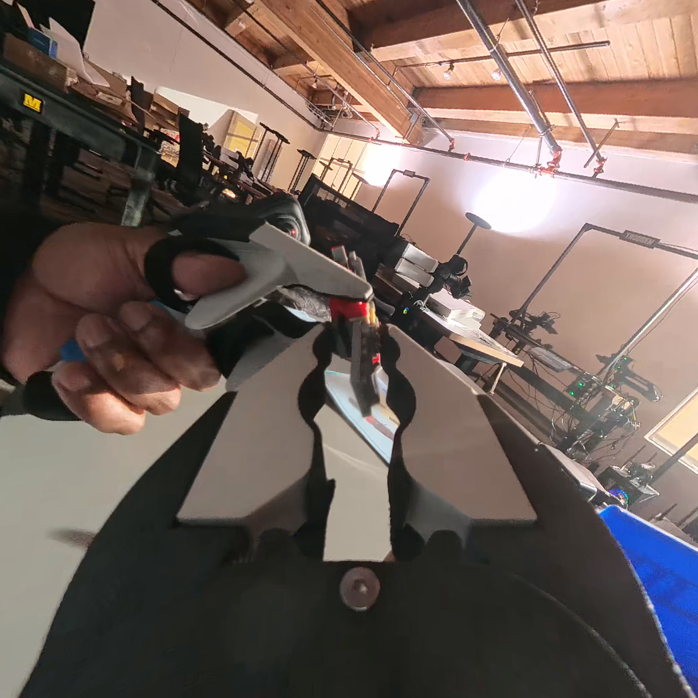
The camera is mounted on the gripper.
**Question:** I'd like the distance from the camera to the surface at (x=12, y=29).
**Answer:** roughly 170.4 cm

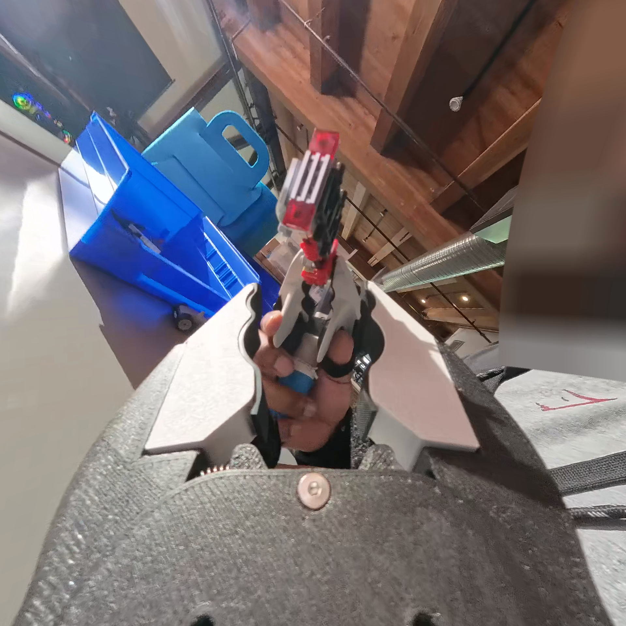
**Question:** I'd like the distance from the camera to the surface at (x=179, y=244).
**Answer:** roughly 53.0 cm

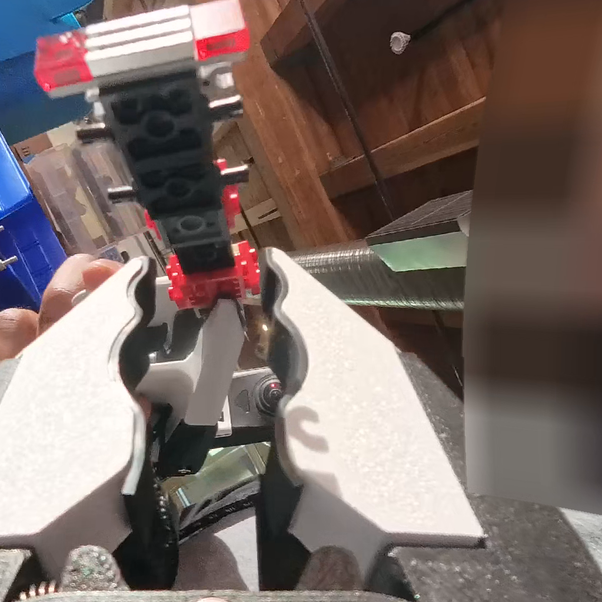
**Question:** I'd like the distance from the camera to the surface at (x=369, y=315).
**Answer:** roughly 458.3 cm

